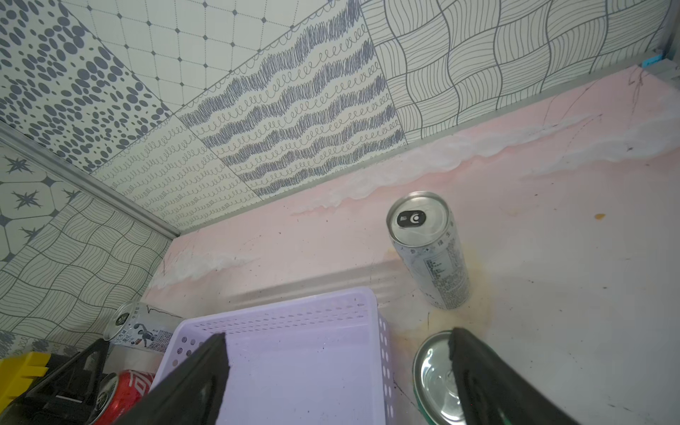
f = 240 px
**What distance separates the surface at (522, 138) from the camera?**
0.369 m

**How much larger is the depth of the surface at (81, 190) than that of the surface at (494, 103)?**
0.211 m

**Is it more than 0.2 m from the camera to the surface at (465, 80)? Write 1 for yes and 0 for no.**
1

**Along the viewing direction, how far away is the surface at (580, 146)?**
0.320 m

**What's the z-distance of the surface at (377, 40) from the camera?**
0.380 m

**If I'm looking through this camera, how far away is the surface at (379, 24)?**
0.365 m

